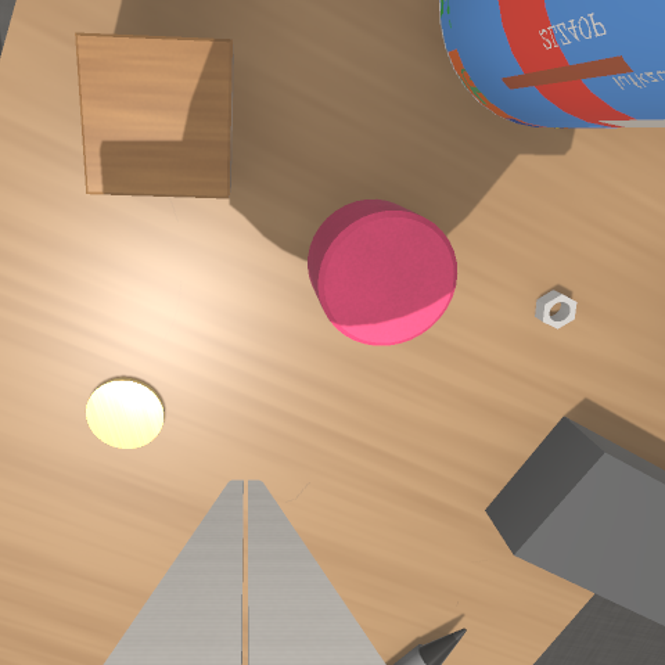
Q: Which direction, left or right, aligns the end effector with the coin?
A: Left.
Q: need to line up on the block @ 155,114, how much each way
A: 0.019m to the left, then 0.059m up.
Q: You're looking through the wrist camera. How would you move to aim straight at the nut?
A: 0.097m to the right, then 0.000m up.
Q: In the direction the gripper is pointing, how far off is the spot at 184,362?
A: Around 0.080m.
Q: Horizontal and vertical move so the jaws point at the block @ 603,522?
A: 0.112m to the right, then 0.061m down.
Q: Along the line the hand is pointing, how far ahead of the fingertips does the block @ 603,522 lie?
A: Around 0.057m.
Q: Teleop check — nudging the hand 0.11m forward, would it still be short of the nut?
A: Nope.
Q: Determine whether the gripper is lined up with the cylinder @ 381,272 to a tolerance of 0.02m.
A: Nope.
